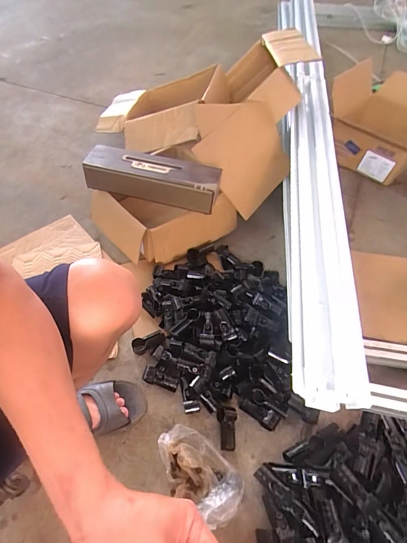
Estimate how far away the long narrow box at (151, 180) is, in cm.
92.7
